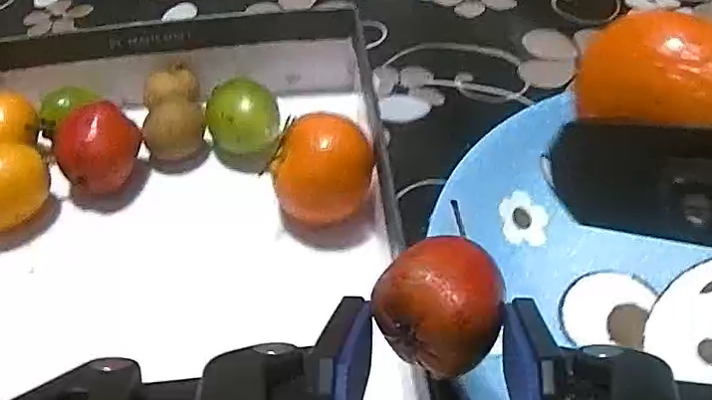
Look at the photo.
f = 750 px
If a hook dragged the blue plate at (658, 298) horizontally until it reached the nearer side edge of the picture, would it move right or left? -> Right.
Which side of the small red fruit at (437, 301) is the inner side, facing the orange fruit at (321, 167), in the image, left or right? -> Left.
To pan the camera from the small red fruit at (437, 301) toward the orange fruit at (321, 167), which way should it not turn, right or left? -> Right.
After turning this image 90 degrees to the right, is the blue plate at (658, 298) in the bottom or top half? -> Bottom.
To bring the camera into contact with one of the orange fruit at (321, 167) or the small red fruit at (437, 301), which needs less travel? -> The small red fruit.
